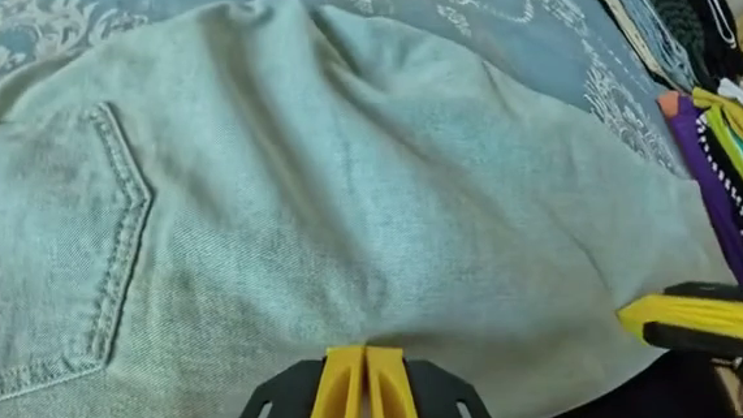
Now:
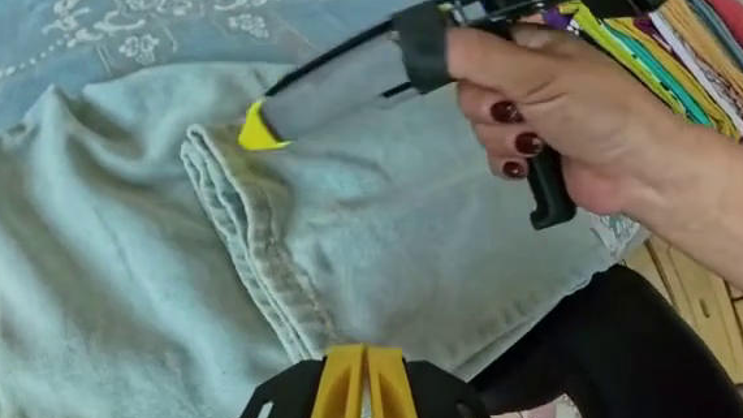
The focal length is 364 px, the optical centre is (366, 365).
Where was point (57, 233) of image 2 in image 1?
[279, 118]
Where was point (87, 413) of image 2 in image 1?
[267, 306]
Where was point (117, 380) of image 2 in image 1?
[317, 285]
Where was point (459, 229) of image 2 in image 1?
[607, 268]
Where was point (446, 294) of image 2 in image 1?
[592, 318]
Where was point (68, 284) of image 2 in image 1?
[283, 170]
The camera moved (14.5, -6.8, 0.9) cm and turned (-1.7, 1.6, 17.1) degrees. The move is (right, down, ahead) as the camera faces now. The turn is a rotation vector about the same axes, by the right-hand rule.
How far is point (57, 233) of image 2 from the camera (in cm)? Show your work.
Match in image 1: (279, 118)
Lens distortion: too large to triangulate
Depth ≈ 25.7 cm
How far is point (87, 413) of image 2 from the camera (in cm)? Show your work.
Match in image 1: (267, 306)
Lens distortion: too large to triangulate
Depth ≈ 25.1 cm
